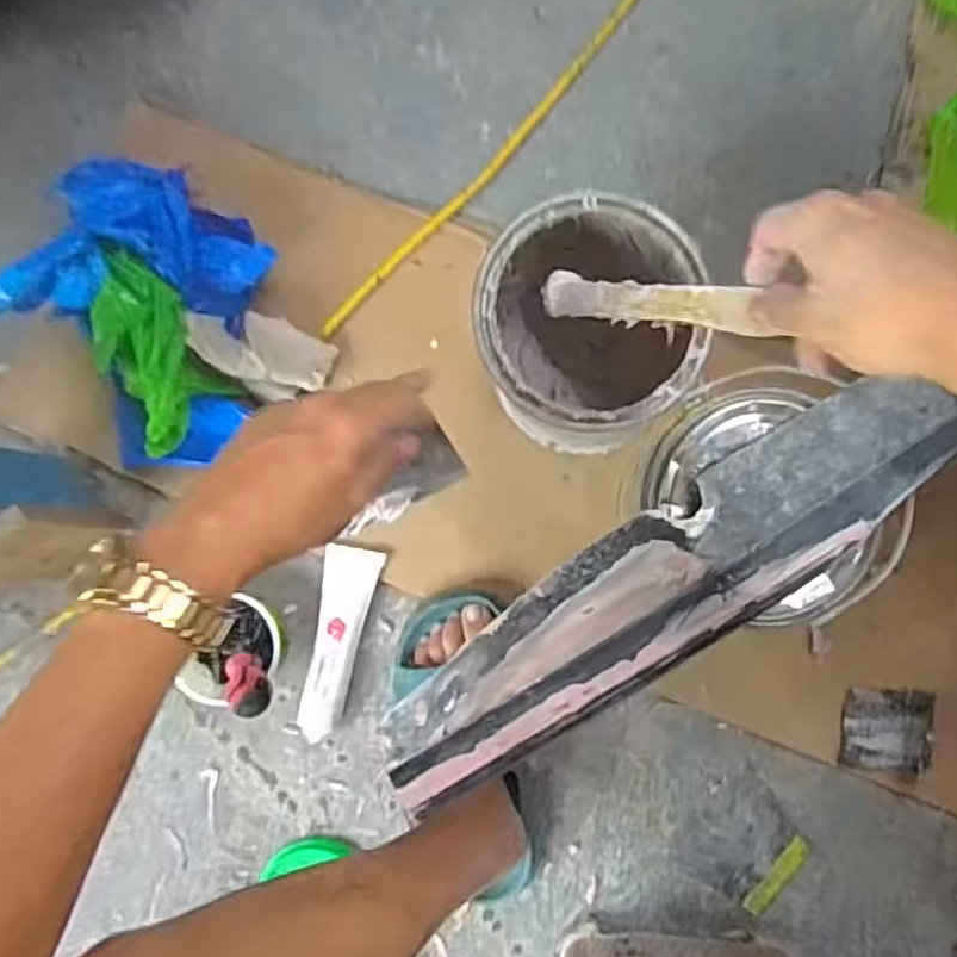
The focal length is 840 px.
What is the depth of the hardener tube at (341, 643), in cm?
74.3
